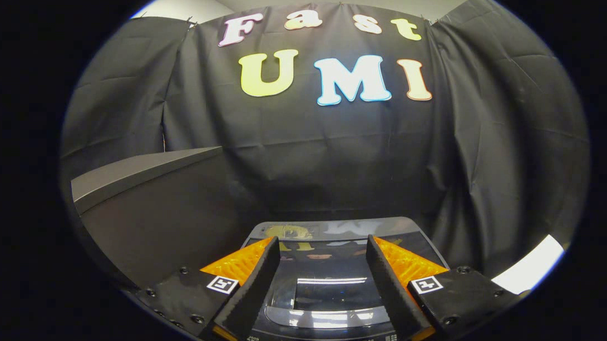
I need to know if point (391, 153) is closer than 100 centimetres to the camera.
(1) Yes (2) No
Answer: 1
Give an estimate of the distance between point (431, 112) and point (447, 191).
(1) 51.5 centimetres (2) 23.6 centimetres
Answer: 1
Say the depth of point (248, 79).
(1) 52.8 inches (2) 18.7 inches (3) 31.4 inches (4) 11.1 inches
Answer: 3
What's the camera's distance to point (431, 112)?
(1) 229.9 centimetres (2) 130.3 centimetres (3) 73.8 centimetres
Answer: 3
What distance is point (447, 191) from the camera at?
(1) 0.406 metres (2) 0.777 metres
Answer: 2
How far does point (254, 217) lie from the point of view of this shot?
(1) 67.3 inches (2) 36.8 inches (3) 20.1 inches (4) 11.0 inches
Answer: 2
